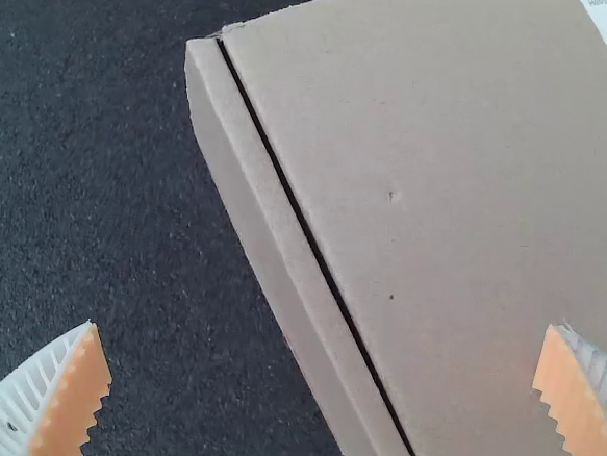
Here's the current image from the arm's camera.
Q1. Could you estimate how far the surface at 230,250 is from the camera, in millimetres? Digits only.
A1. 194

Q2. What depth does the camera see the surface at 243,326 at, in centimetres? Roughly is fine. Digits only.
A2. 19

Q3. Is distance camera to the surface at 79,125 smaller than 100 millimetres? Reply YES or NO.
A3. NO

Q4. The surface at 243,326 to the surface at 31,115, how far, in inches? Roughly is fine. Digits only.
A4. 4

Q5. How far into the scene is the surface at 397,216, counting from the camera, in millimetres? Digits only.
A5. 110

